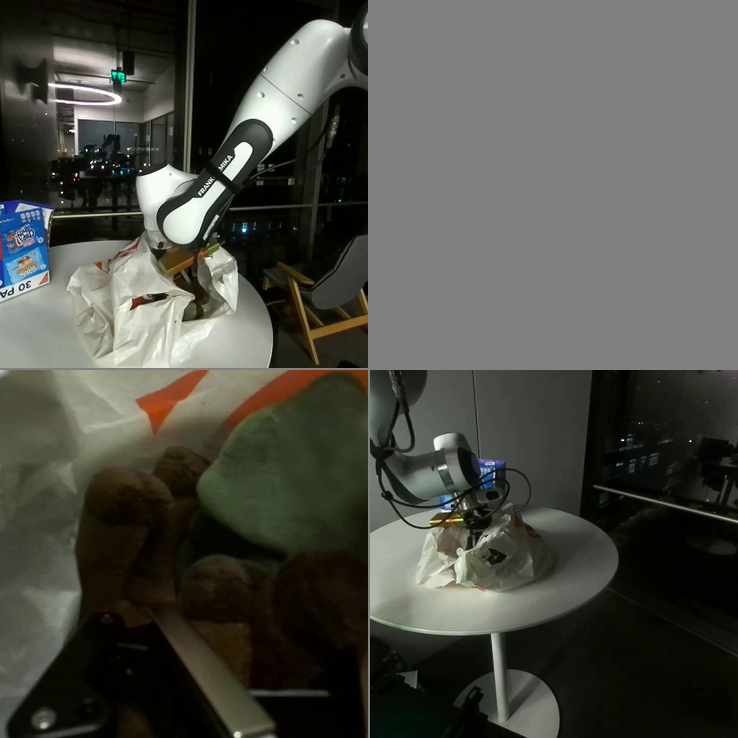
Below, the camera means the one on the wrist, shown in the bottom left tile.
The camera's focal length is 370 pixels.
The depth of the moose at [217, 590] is 12.1 cm.
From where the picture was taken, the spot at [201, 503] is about 14.9 cm away.
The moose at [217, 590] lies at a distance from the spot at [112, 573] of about 4.5 cm.
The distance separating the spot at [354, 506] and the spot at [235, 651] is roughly 6.9 cm.
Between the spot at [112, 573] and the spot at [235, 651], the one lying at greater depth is the spot at [112, 573].
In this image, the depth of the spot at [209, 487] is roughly 14.7 cm.
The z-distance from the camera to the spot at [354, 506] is 13.4 cm.
